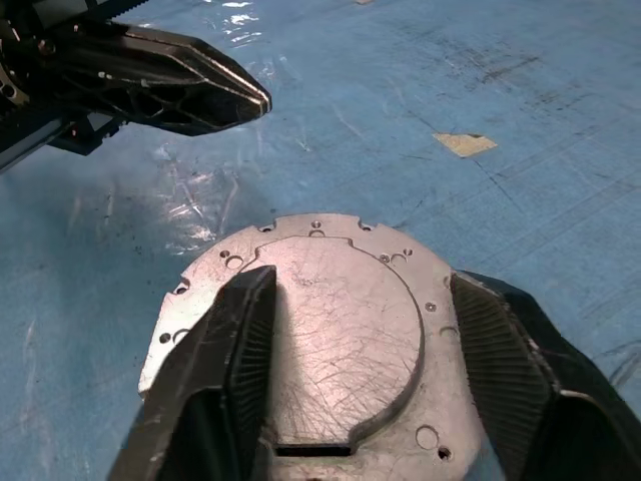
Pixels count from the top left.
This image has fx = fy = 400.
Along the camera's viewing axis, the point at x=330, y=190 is 8.2 in out.
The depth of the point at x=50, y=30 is 4.7 in.
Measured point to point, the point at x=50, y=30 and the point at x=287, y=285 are 4.2 in apart.
